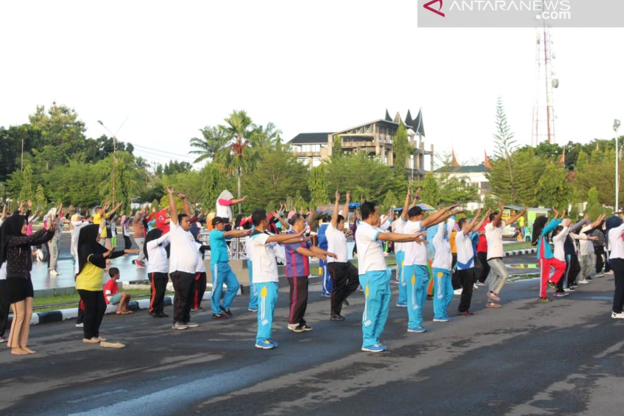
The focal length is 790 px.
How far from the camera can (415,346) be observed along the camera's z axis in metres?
10.7

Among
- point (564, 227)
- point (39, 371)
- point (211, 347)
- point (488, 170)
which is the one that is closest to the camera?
point (39, 371)

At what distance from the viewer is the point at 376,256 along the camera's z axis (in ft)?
33.8

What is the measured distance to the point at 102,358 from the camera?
32.2 feet

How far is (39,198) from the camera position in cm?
7210

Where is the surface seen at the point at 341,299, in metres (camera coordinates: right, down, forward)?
(0.52, 1.60, 13.86)

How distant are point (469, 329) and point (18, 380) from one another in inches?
273

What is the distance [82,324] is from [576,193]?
6875cm

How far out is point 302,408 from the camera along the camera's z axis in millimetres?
7104

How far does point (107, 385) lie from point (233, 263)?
43.2 ft

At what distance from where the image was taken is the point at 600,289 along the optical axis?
19.6 m

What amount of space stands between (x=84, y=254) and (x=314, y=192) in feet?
220

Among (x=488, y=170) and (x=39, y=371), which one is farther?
(x=488, y=170)

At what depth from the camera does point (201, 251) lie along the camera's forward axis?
16.5 meters

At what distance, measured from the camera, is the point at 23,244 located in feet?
34.3

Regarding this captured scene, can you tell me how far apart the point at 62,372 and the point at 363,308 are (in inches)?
297

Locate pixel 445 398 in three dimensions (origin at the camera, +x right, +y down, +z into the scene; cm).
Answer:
(127, 181, 749)

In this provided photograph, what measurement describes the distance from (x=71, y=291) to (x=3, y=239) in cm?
785

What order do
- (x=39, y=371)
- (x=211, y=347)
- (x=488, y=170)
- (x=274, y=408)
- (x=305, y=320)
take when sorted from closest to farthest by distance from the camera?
1. (x=274, y=408)
2. (x=39, y=371)
3. (x=211, y=347)
4. (x=305, y=320)
5. (x=488, y=170)

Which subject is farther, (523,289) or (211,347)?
(523,289)

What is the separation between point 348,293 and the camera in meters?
14.3

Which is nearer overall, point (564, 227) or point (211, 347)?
point (211, 347)

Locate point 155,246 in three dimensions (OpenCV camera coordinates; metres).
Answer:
(-2.77, 0.69, 13.95)
